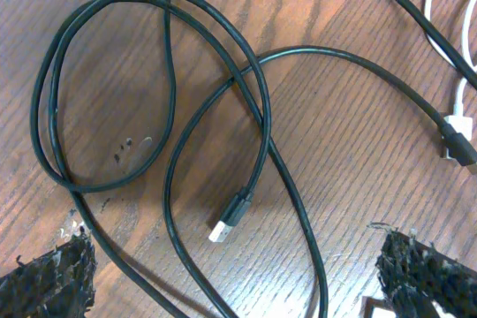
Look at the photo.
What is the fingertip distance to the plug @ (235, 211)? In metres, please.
0.065 m
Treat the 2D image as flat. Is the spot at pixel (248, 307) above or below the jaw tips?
below
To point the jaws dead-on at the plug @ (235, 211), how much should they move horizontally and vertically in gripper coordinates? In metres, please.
0.002 m right, then 0.022 m down
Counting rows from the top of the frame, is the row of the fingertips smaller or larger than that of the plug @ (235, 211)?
larger
